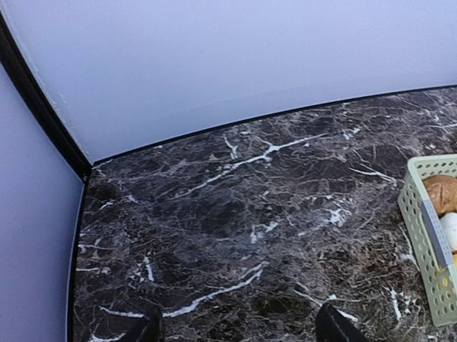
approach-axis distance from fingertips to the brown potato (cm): 17.4
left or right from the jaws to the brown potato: right
